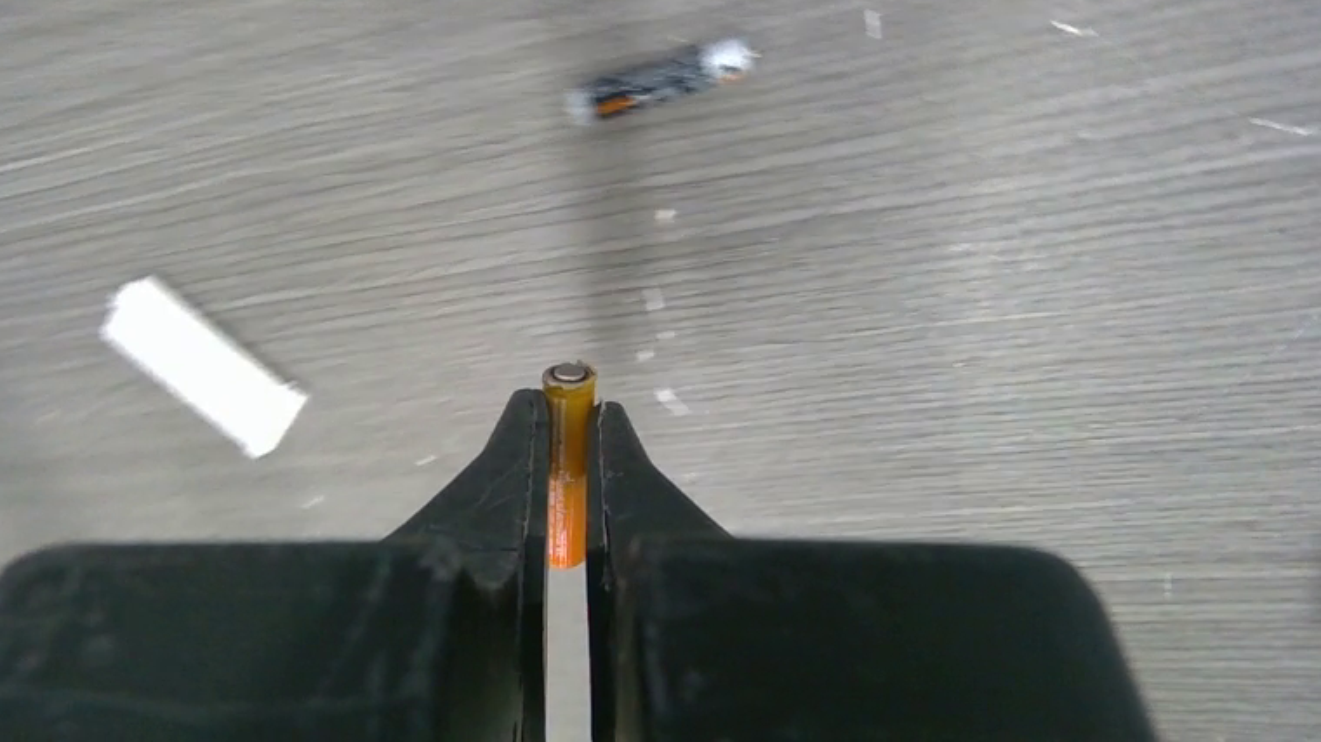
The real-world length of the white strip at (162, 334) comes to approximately 6.9 centimetres.
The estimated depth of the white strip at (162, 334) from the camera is 23.4 centimetres.
